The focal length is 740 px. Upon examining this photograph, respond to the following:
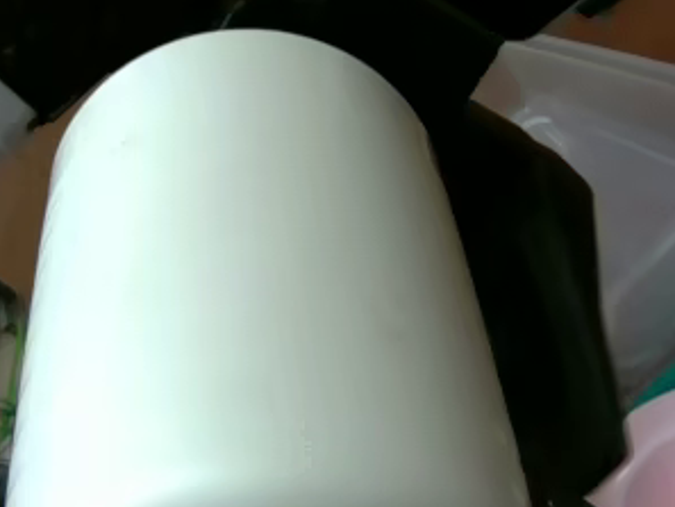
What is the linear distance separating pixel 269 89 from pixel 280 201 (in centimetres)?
2.2

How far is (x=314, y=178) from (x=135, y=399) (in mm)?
35

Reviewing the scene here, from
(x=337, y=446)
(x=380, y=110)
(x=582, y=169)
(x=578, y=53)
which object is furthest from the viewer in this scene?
(x=582, y=169)

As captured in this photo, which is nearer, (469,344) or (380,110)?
(469,344)

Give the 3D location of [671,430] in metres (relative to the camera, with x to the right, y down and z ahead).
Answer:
(0.179, 0.096, 0.418)

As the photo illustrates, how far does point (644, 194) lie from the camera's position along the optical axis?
0.585m

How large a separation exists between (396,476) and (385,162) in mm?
45

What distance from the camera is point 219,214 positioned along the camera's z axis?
8.3cm

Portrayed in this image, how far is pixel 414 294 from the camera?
8.4cm

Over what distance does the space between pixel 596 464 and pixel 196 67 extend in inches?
4.14

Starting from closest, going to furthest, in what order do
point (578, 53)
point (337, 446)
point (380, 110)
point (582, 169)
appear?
point (337, 446)
point (380, 110)
point (578, 53)
point (582, 169)

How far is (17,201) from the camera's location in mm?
895

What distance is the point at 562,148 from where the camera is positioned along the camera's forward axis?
66.9cm

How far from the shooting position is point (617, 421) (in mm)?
149

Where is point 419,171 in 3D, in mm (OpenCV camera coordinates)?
(11, -11, 105)

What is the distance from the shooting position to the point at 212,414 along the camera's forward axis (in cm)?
6.7

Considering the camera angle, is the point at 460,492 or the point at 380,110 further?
the point at 380,110

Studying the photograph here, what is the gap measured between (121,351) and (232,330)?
0.012 meters

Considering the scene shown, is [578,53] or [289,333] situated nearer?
[289,333]

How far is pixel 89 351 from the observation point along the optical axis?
0.075m

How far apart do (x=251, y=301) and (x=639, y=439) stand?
1.431ft

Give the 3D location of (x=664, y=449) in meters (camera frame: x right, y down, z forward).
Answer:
(0.174, 0.105, 0.415)

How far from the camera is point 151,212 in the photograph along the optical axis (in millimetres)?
85
